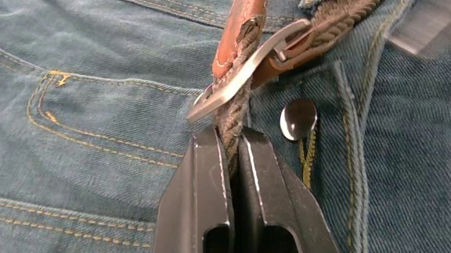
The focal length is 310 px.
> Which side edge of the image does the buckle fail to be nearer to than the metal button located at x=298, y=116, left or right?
right
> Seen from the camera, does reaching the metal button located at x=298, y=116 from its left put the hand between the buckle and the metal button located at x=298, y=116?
yes
